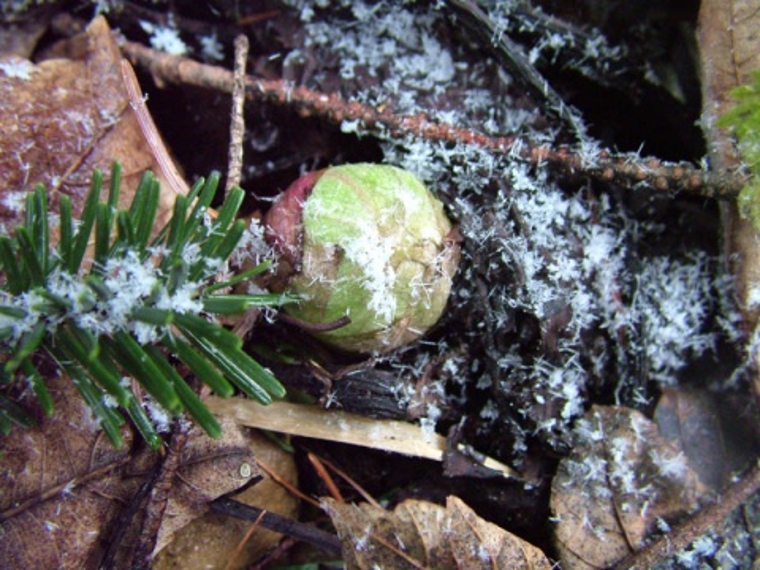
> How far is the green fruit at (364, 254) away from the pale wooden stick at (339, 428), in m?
About 0.033 m, straight-line.
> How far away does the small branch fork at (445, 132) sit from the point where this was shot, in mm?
The depth is 161 mm.
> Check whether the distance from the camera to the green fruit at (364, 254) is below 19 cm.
yep
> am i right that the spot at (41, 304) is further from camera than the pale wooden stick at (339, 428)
nope
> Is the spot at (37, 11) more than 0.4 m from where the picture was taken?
nope
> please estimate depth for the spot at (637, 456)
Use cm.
Looks like 15.7 cm.
